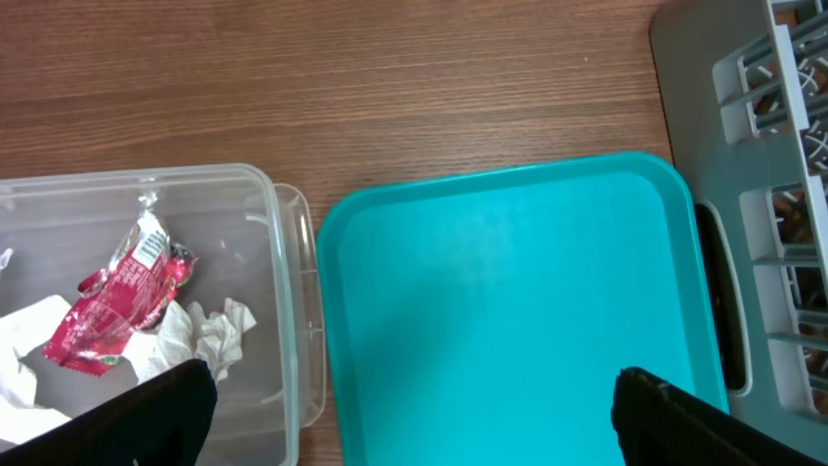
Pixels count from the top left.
How far must you still advance to be level with the teal tray at (512, 276), in millimetres? Return JSON.
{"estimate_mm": 222}
How far must you still advance to be level with the red wrapper at (127, 291), in millimetres? Return JSON.
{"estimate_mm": 178}
Which way, and how far, should the hand shift sideways to be centered on the teal tray at (512, 276), in millimetres? Return JSON. Count right as positive.
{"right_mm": 80}
How far laterally do the gripper fingers have to travel to be aligned with the red wrapper at (127, 291), in millimetres? Return JSON. Count right as positive.
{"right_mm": -205}
